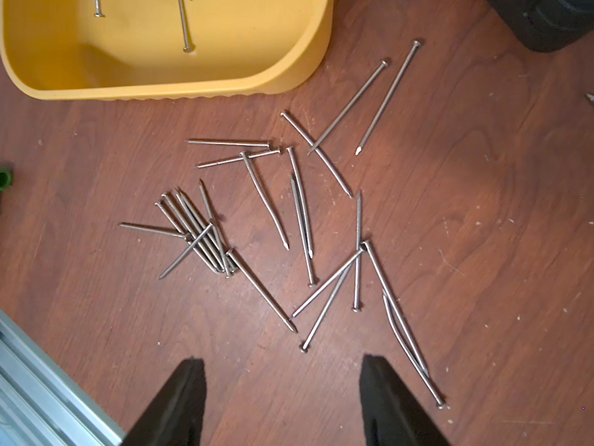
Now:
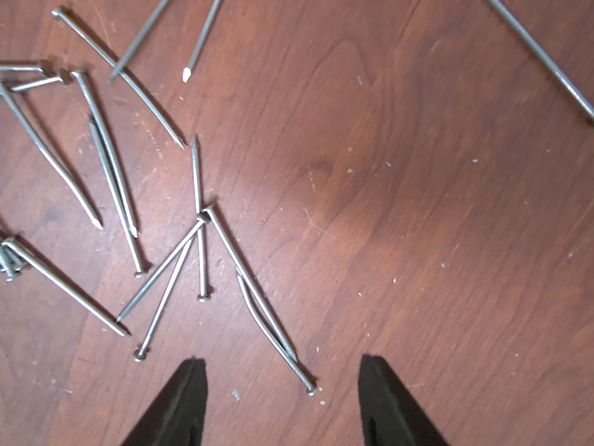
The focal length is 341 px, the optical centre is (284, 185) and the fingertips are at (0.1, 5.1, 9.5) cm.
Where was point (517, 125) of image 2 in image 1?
out of view
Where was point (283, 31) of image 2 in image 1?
[427, 123]
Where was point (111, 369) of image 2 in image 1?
[280, 357]
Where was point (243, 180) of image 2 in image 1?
[392, 224]
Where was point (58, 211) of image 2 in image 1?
[261, 235]
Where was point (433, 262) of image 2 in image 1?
[556, 307]
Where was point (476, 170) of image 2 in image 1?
[593, 230]
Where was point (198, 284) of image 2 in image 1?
[352, 299]
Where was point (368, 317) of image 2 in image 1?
[493, 347]
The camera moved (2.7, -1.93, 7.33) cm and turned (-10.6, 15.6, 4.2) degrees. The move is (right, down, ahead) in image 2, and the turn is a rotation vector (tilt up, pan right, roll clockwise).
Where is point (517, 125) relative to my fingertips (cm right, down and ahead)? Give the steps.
In image 1: out of view, so can't triangulate
Depth by eye: about 14.8 cm
Right of the camera: about 10.2 cm
Down from the camera: about -2.4 cm
Offset = (right, down, depth) - fingertips = (10.2, -2.4, 14.8) - (0.1, 5.1, 9.5) = (10.1, -7.5, 5.3) cm
Between the fingers? no
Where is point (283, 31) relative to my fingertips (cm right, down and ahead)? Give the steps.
In image 1: (427, 123)
Lens distortion: small
Without the rotation = (427, 123) rotated by (10.6, -15.6, -4.2) degrees = (324, 55)
Parallax in x = 324 - 283 = 41 px
Pixels from centre = 324 - 284 = 40 px
Depth = (focal length * move right - pixels from centre * move ahead) / parallax = (341 * 2.7 - 40 * 7.33) / 41 = (920.7 - 293.2) / 41 = 627.5 / 41 = 15.3 cm
Right of the camera: about -0.1 cm
Down from the camera: about -6.5 cm
Offset = (right, down, depth) - fingertips = (-0.1, -6.5, 15.3) - (0.1, 5.1, 9.5) = (-0.2, -11.6, 5.8) cm
Between the fingers? no
